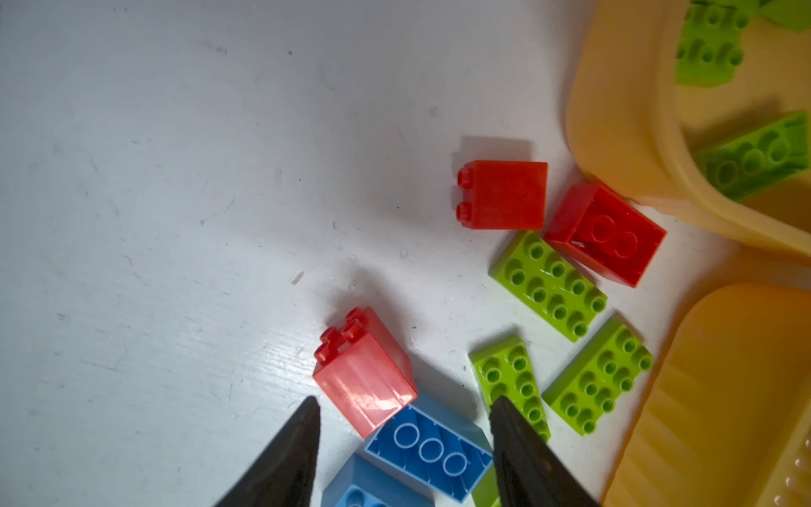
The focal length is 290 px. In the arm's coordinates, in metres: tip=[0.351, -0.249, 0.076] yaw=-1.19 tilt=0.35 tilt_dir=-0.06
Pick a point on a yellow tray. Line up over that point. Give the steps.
Yellow tray: at (719, 442)
Going straight down, the gripper lands at: (388, 352)
Offset right in the picture: about 0.159 m
Offset up in the picture: about -0.044 m
Picture right, in the arm's axes = (cos(yaw), sin(yaw)) = (cos(-1.19), sin(-1.19)) = (0.372, -0.928)
Picture up, in the arm's axes = (-sin(yaw), cos(yaw)) = (0.928, 0.372)
Move = offset right * picture right + offset up * picture up = 0.159 * (0.372, -0.928) + (-0.044) * (0.928, 0.372) = (0.018, -0.164) m
New position = tip + move = (0.351, -0.249) + (0.018, -0.164) = (0.369, -0.413) m
Length of the move = sqrt(0.018^2 + (-0.164)^2) = 0.165 m
Already lined up (within 0.02 m)? 0.165 >= 0.02, so no
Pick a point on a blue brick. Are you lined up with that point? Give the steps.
Blue brick: at (429, 442)
Going straight down, the gripper lands at: (388, 352)
Offset right in the picture: about 0.022 m
Offset up in the picture: about -0.054 m
Picture right, in the arm's axes = (cos(yaw), sin(yaw)) = (cos(-1.19), sin(-1.19)) = (0.372, -0.928)
Picture up, in the arm's axes = (-sin(yaw), cos(yaw)) = (0.928, 0.372)
Move = offset right * picture right + offset up * picture up = 0.022 * (0.372, -0.928) + (-0.054) * (0.928, 0.372) = (-0.042, -0.041) m
New position = tip + move = (0.351, -0.249) + (-0.042, -0.041) = (0.309, -0.290) m
Length of the move = sqrt((-0.042)^2 + (-0.041)^2) = 0.059 m
Lined up (within 0.02 m)? 0.059 >= 0.02, so no
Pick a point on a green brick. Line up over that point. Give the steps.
Green brick: at (530, 270)
Going straight down, the gripper lands at: (388, 352)
Offset right in the picture: about 0.080 m
Offset up in the picture: about 0.030 m
Picture right, in the arm's axes = (cos(yaw), sin(yaw)) = (cos(-1.19), sin(-1.19)) = (0.372, -0.928)
Picture up, in the arm's axes = (-sin(yaw), cos(yaw)) = (0.928, 0.372)
Move = offset right * picture right + offset up * picture up = 0.080 * (0.372, -0.928) + 0.030 * (0.928, 0.372) = (0.058, -0.063) m
New position = tip + move = (0.351, -0.249) + (0.058, -0.063) = (0.409, -0.312) m
Length of the move = sqrt(0.058^2 + (-0.063)^2) = 0.086 m
Already lined up (within 0.02 m)? 0.086 >= 0.02, so no
